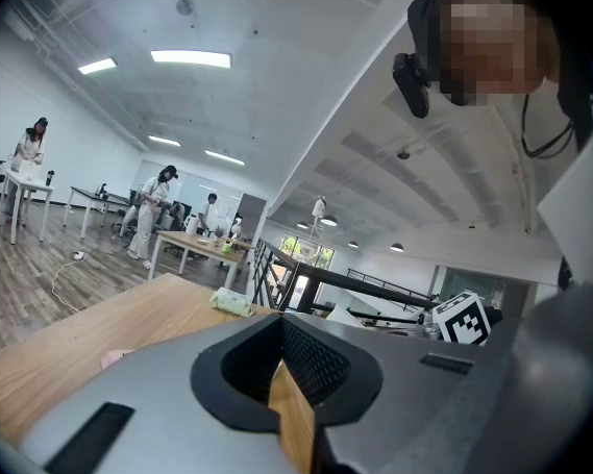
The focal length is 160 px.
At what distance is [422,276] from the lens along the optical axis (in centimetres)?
490.1

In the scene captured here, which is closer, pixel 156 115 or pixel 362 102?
pixel 362 102

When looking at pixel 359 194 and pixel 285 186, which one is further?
pixel 359 194

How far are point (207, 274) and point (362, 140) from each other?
4.259m

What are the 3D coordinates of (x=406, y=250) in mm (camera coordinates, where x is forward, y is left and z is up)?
(5571, -4329, -523)

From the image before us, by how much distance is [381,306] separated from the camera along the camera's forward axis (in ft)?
17.180

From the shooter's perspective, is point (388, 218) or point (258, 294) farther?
point (388, 218)

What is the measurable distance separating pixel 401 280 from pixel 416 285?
0.567m

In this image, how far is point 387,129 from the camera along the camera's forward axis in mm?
2435

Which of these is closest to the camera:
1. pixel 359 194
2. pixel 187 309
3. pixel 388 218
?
pixel 187 309

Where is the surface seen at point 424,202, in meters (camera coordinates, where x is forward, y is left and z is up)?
(4.065, -3.879, 1.024)

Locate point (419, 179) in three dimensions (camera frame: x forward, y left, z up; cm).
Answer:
(342.4, -317.6, 145.3)

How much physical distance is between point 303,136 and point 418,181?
3.203 metres

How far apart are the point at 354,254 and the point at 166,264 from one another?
6342mm

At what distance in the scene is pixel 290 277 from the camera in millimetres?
956

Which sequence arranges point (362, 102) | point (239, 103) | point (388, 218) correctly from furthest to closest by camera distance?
1. point (388, 218)
2. point (239, 103)
3. point (362, 102)

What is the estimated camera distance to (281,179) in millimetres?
5234

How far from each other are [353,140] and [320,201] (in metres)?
2.935

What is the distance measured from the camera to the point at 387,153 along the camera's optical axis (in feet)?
10.038

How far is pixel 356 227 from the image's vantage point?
6.808m

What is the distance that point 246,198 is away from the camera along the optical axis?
16.620 ft

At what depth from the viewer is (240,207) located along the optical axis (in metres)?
5.022

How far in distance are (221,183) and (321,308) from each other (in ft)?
16.894
